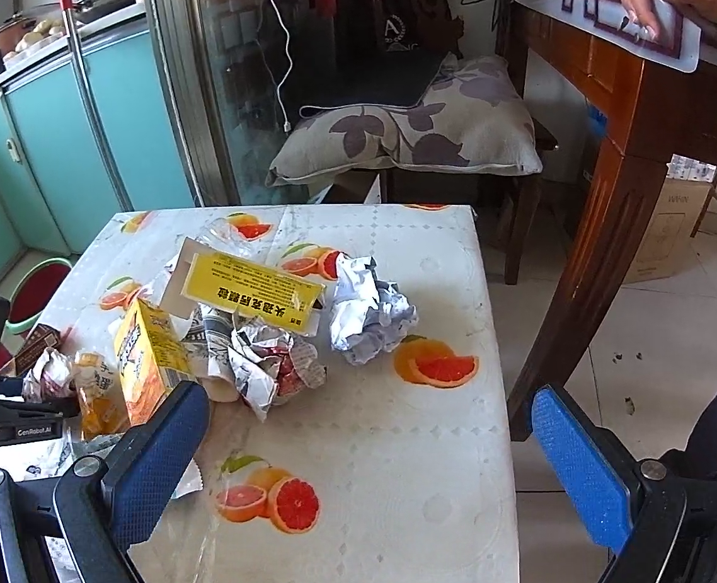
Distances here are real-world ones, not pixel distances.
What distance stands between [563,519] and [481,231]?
87.6 cm

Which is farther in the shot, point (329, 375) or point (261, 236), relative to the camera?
point (261, 236)

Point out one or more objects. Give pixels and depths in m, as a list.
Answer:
- fruit-print tablecloth (396, 540): 0.225 m
- crumpled white paper ball (370, 313): 0.304 m
- wooden side table (647, 98): 0.240 m
- cushioned chair (415, 130): 0.647 m
- yellow box (244, 288): 0.316 m

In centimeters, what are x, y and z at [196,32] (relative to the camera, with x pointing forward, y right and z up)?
(40.4, -22.0, 34.4)

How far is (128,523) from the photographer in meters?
0.062

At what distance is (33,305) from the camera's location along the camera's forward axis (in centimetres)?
79.0

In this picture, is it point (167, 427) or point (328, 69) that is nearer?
point (167, 427)

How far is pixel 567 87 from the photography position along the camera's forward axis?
0.970 meters

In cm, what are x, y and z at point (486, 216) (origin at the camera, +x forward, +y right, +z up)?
(122.5, 42.5, 24.6)

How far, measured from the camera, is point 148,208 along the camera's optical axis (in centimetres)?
94.3

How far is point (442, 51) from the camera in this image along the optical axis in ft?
2.839

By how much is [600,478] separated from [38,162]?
1.449 metres

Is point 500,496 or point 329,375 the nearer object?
point 500,496

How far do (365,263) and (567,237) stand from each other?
1.074 m

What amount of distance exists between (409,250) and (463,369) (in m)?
0.161

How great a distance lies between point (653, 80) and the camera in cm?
22.6

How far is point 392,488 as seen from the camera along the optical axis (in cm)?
25.3

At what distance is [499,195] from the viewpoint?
1.033m
